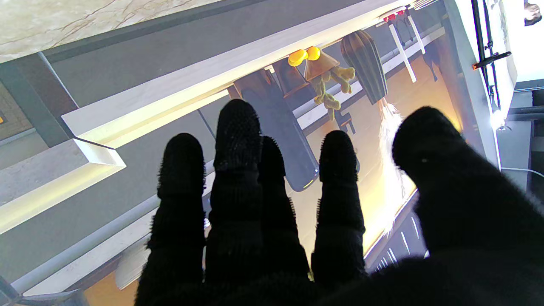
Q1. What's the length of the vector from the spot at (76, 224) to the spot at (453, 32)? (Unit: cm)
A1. approximately 119 centimeters

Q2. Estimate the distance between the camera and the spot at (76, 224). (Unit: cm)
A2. approximately 31 centimeters

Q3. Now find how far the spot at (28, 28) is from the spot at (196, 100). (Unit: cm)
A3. approximately 20 centimeters

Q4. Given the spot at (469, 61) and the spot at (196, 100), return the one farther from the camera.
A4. the spot at (469, 61)

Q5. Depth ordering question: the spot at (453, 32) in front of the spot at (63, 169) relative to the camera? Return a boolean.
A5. false

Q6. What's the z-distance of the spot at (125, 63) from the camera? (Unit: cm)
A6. approximately 34 centimeters

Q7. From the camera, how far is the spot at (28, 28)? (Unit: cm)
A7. approximately 24 centimeters

